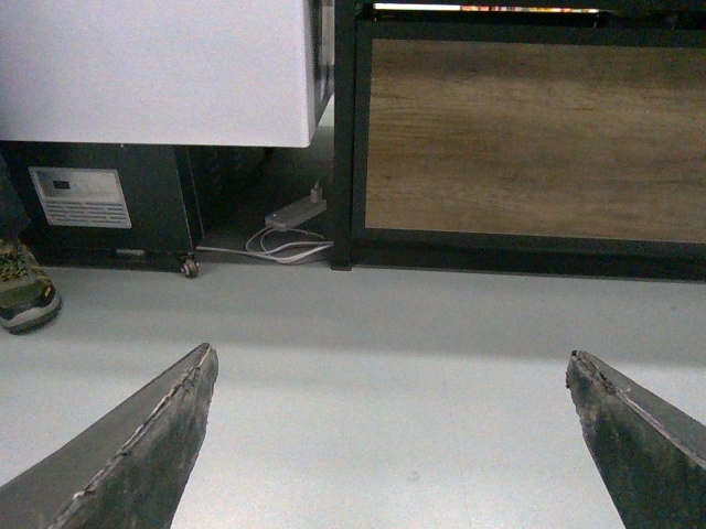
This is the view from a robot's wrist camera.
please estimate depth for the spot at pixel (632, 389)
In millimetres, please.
~82mm
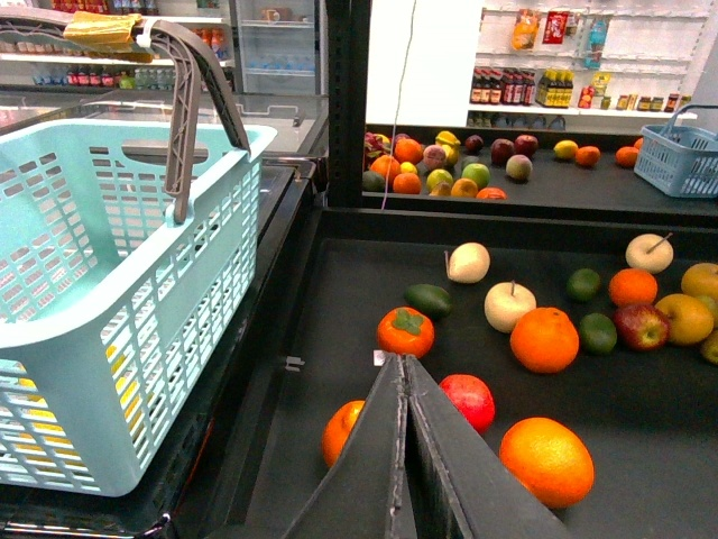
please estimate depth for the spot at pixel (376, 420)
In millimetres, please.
~79mm
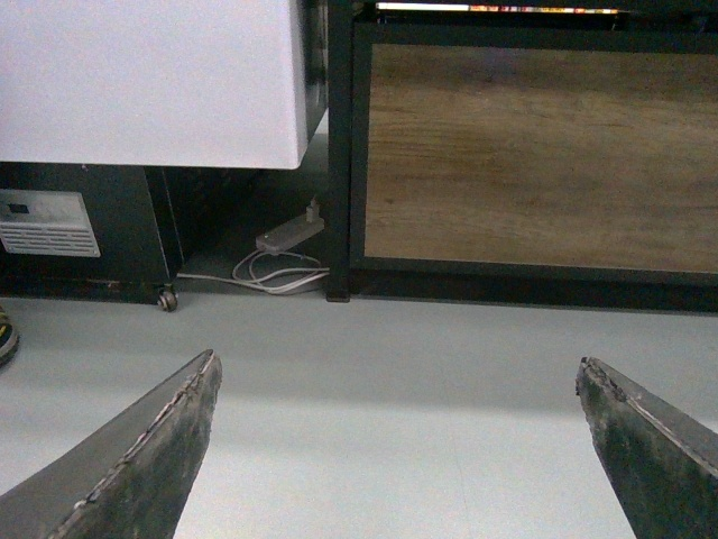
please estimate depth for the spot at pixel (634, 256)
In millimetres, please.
~917mm
